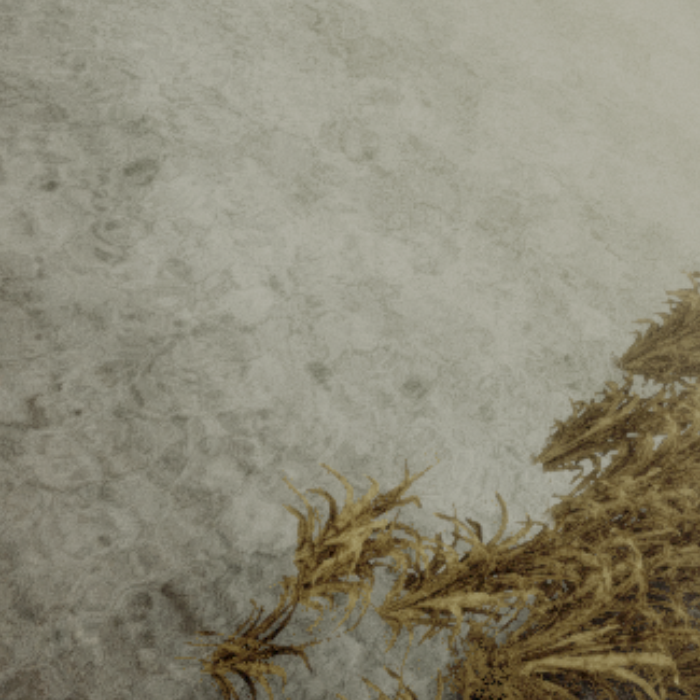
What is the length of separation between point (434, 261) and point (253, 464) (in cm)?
347

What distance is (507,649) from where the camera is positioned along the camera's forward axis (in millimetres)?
5361

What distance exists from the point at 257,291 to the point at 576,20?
9.61 meters

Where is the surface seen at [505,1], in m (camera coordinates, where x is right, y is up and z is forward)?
(2.42, 5.53, 11.88)

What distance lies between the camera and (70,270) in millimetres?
5463

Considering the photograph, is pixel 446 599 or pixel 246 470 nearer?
pixel 446 599

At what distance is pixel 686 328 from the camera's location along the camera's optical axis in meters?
7.85

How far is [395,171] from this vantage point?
8.27 metres

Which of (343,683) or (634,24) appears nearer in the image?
(343,683)

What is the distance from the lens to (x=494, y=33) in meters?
11.1

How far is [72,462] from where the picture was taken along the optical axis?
4.72m

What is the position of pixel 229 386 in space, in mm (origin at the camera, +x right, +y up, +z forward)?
(-1030, -330, 5701)

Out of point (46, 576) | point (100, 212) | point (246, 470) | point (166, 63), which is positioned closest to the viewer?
point (46, 576)

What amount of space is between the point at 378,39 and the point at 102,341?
240 inches

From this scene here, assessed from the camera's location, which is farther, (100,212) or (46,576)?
(100,212)

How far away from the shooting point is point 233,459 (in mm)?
5381

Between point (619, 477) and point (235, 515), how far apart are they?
3340 mm

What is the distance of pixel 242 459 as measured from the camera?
542cm

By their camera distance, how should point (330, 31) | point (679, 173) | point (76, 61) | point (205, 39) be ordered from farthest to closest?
point (679, 173), point (330, 31), point (205, 39), point (76, 61)

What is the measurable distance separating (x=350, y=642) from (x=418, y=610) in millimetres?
722

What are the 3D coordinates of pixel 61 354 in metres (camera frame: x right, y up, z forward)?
(-2.20, -0.05, 5.08)

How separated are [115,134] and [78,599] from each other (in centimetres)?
419

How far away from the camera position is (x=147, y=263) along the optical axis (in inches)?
232
